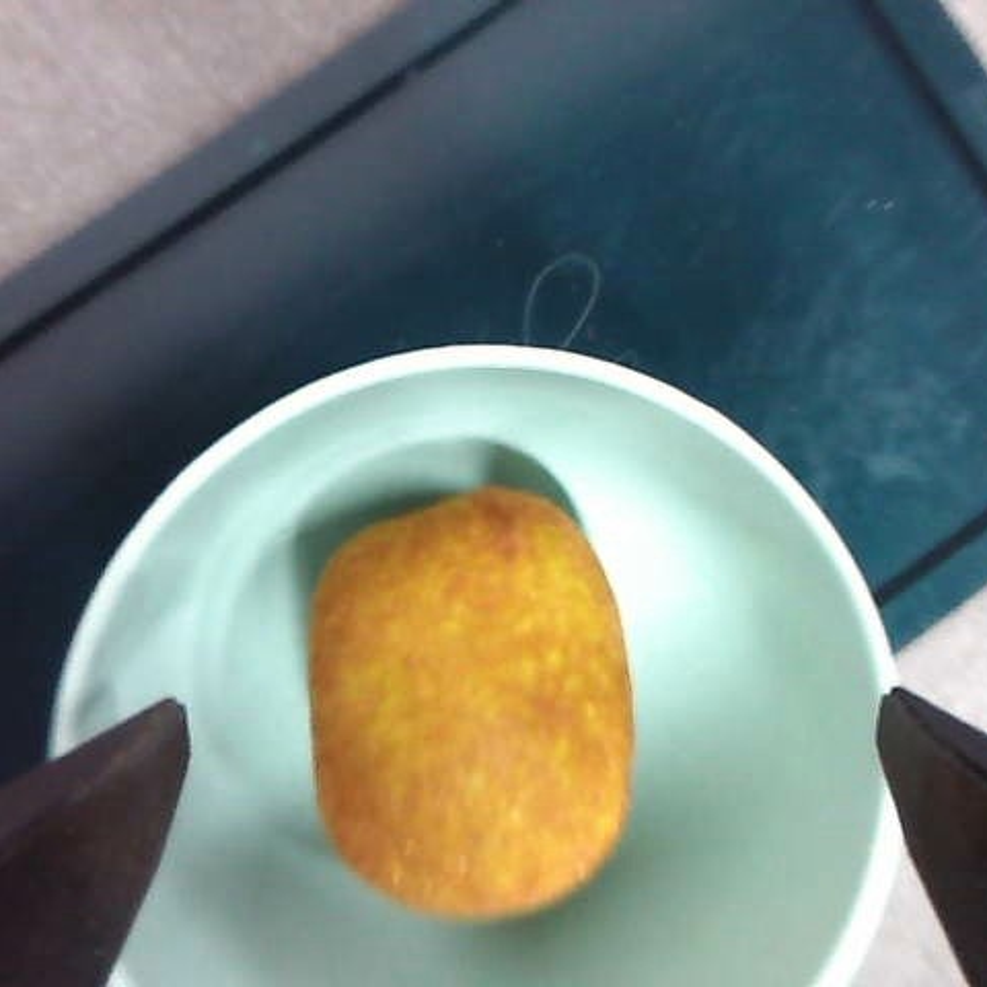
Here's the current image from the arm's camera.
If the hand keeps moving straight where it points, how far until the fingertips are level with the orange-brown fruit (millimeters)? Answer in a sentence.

The orange-brown fruit is 17mm ahead.

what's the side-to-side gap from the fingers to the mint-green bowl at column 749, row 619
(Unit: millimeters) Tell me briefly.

About 37mm to the right, I think.

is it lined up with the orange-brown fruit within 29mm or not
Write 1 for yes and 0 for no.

1

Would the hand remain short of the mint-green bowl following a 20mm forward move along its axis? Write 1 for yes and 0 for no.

1

